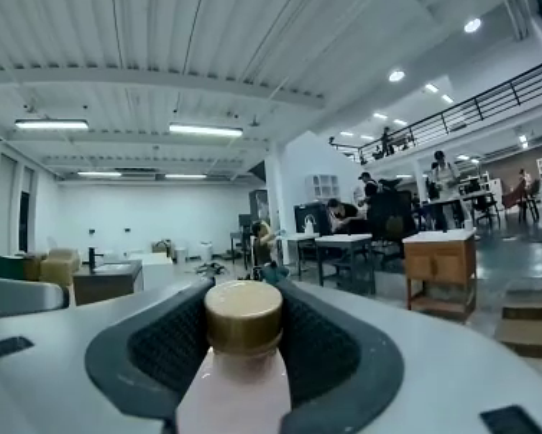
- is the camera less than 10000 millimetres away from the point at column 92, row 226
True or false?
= true
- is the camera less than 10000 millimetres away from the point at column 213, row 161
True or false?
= true
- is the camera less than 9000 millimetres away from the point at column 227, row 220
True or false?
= true
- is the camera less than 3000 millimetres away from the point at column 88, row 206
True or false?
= false
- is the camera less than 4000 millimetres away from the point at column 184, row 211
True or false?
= false
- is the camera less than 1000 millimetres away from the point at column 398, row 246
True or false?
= false
